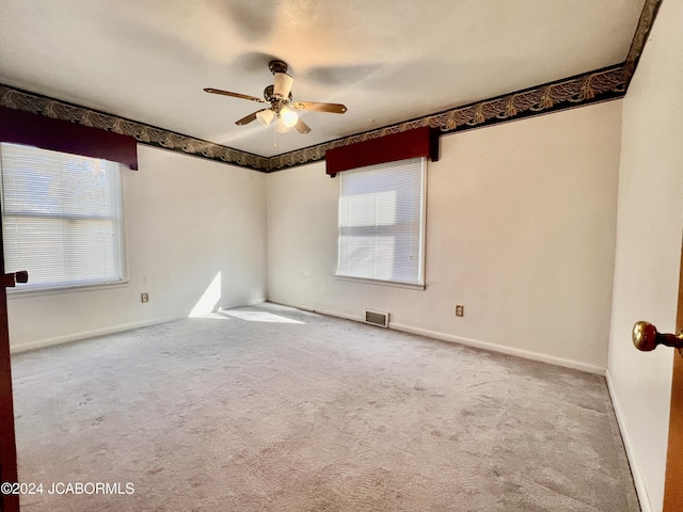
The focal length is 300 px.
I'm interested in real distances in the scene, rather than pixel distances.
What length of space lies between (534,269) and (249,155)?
423cm

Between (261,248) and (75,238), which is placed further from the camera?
(261,248)

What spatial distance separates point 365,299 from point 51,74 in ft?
12.3

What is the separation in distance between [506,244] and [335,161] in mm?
2330

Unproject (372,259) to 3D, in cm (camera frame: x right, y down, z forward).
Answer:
(41, 5, 391)

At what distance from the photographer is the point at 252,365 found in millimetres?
2631

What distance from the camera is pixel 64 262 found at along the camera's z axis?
315 centimetres

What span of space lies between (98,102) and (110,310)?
2224 millimetres

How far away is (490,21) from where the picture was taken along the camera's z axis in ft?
6.24

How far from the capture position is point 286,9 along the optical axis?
5.97 feet

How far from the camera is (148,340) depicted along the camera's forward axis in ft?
10.5

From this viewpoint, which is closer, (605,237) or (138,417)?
(138,417)

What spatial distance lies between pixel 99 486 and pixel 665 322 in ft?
8.16

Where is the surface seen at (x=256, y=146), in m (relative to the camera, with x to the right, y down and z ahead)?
(-1.26, -1.63, 4.50)

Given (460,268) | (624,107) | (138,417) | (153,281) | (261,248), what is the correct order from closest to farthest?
(138,417)
(624,107)
(460,268)
(153,281)
(261,248)

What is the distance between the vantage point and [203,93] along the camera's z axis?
2.87 meters

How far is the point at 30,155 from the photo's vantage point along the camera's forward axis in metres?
2.87

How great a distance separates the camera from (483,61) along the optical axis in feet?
7.62

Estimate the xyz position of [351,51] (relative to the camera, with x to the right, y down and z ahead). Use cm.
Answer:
(7, -150, 222)

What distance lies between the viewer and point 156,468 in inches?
57.7

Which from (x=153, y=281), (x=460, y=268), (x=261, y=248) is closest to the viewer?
(x=460, y=268)

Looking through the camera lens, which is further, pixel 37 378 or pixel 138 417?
pixel 37 378

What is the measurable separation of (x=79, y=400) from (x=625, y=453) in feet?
10.8
